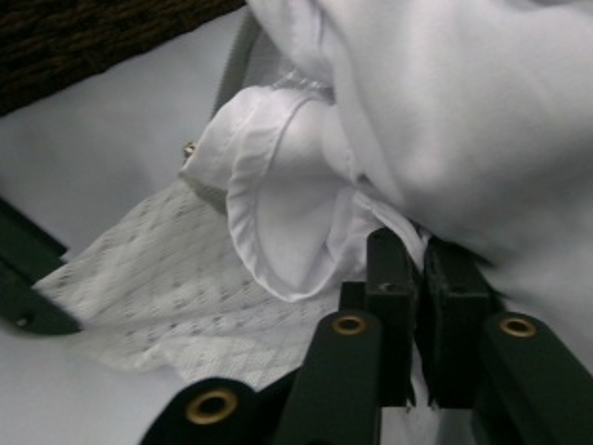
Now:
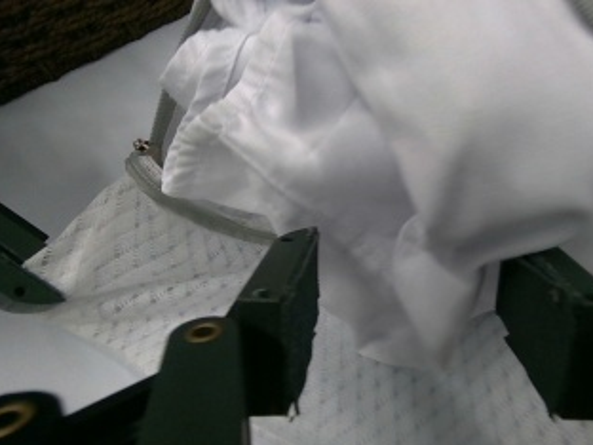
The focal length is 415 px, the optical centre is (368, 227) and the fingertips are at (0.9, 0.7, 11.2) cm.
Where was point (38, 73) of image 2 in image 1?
[85, 64]
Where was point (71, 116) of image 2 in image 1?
[114, 111]
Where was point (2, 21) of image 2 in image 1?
[50, 6]
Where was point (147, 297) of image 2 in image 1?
[188, 327]
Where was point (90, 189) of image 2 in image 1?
[125, 192]
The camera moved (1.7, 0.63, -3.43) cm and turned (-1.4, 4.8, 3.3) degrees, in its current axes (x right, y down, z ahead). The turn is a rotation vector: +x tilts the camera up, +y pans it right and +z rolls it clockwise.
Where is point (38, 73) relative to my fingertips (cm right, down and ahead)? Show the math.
Same point in image 1: (85, 64)
Lens distortion: small
Corrected for the turn = (85, 64) rotated by (1.4, -4.8, -3.3) degrees = (17, 60)
Shift in x = 17 - 38 = -21 px
Pixels from centre = 17 - 368 = -351 px
Depth = (focal length * move right - pixels from centre * move ahead) / shift = (415 * 1.7 - (-351) * (-3.43)) / (-21) = (705.5 - 1203.93) / (-21) = -498.43 / (-21) = 23.7 cm
Right of the camera ≈ -19.1 cm
Down from the camera ≈ -9.0 cm
From the fingertips = (right, down, depth) - fingertips = (-19.1, -9.0, 23.7) - (0.9, 0.7, 11.2) = (-20.0, -9.7, 12.5) cm
Would the fingertips close on that exact spot? no
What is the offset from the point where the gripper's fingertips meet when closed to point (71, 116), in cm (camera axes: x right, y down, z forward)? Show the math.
Same point in image 1: (114, 111)
Lens distortion: small, but the parallax is too slight for a reliable depth
Depth ≈ 22.9 cm
Right of the camera ≈ -16.6 cm
Down from the camera ≈ -6.2 cm
From the fingertips = (right, down, depth) - fingertips = (-16.6, -6.2, 22.9) - (0.9, 0.7, 11.2) = (-17.5, -6.9, 11.7) cm
Would the fingertips close on that exact spot? no
